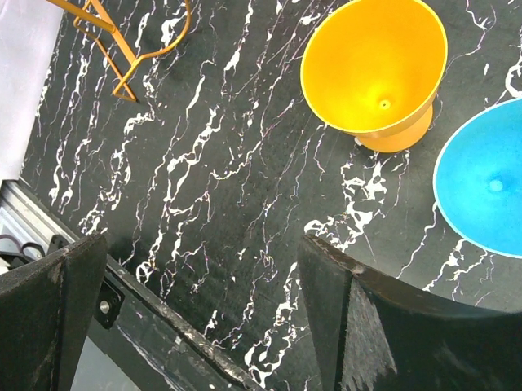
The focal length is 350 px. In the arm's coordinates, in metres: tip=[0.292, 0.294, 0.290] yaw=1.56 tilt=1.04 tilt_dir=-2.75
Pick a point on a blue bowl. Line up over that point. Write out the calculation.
Blue bowl: pixel (499, 163)
Where the gripper would land: (348, 225)
Error right in the picture ≈ 0.123 m
Error up in the picture ≈ 0.047 m
Picture right, in the arm's axes = (cos(yaw), sin(yaw)) = (cos(1.56), sin(1.56)) = (0.011, 1.000)
Picture up, in the arm's axes = (-sin(yaw), cos(yaw)) = (-1.000, 0.011)
Move = error right * picture right + error up * picture up = 0.123 * (0.011, 1.000) + 0.047 * (-1.000, 0.011) = (-0.046, 0.124) m
Goal = tip + move = (0.292, 0.294) + (-0.046, 0.124) = (0.246, 0.418) m
Length of the move = sqrt((-0.046)^2 + 0.124^2) = 0.132 m
Lined up to begin with (within 0.02 m)? 0.132 >= 0.02, so no
